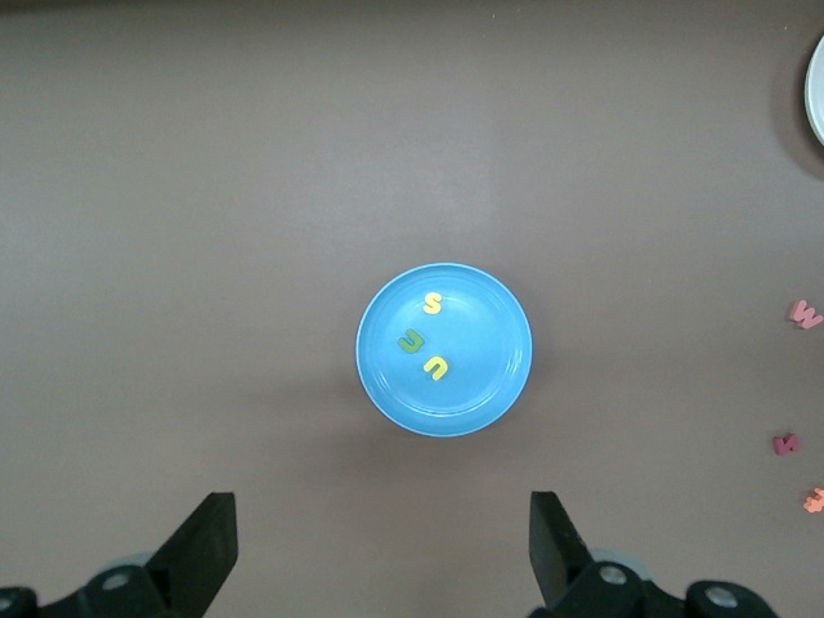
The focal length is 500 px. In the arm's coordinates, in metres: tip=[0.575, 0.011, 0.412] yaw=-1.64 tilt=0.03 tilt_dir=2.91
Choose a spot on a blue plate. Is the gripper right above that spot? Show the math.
Blue plate: pixel (444, 337)
Going straight down, the gripper lands at: (409, 327)
Error right in the image ≈ 0.041 m
Error up in the image ≈ -0.013 m
Image right, in the arm's axes = (cos(yaw), sin(yaw)) = (cos(-1.64), sin(-1.64)) = (-0.069, -0.998)
Image up, in the arm's axes = (-sin(yaw), cos(yaw)) = (0.998, -0.069)
Move = error right × image right + error up × image up = 0.041 × (-0.069, -0.998) + (-0.013) × (0.998, -0.069) = (-0.016, -0.040) m
New position = tip + move = (0.575, 0.011) + (-0.016, -0.040) = (0.559, -0.029) m
Distance to move = √((-0.016)² + (-0.040)²) = 0.043 m
Lined up (within 0.02 m)? 0.043 ≥ 0.02, so no
